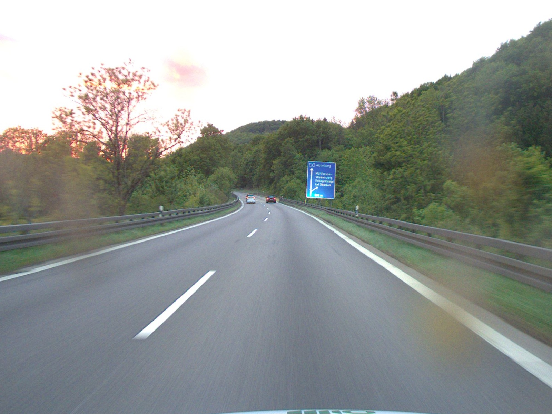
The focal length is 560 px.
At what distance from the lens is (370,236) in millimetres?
21450

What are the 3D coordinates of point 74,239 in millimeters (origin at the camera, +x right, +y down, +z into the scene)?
(-6196, 966, 17434)

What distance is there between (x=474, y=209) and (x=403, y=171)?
8.49 meters

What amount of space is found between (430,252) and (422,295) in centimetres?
470

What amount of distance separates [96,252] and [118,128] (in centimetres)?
3070

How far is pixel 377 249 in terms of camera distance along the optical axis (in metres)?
18.1

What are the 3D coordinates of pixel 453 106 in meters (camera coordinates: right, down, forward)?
(13.20, -7.12, 40.78)

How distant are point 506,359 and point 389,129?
45567 millimetres

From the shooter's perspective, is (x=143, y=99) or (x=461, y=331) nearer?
(x=461, y=331)

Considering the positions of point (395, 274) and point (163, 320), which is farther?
point (395, 274)

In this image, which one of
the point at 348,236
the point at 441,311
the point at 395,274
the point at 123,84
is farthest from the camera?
the point at 123,84

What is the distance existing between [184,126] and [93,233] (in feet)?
109

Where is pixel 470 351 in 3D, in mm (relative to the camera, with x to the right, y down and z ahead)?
(2066, 1464, 5852)

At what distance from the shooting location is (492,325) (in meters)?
7.09

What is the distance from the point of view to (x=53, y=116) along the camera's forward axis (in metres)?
50.1

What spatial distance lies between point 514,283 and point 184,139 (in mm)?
44942

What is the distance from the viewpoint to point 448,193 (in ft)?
135

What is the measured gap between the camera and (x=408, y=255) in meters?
13.9

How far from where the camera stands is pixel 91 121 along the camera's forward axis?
47.3 m

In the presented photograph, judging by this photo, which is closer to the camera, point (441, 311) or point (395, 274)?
point (441, 311)

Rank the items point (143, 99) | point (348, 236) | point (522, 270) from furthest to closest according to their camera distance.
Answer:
point (143, 99)
point (348, 236)
point (522, 270)

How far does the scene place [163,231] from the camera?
28288 mm

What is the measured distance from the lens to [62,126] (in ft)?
164
